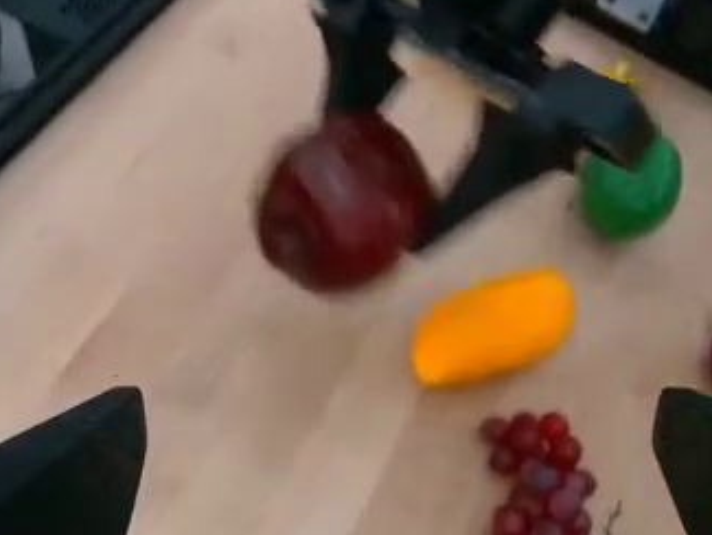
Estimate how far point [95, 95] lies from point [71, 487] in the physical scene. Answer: 0.452 m
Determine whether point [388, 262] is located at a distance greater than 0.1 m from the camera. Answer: yep
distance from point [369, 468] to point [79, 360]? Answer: 0.178 m
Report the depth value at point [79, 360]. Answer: 0.400 m
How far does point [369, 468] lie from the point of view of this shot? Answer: 0.408 m
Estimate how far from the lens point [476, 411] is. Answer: 0.439 m
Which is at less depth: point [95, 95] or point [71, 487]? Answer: point [71, 487]
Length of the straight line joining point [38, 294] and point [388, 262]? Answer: 0.230 m
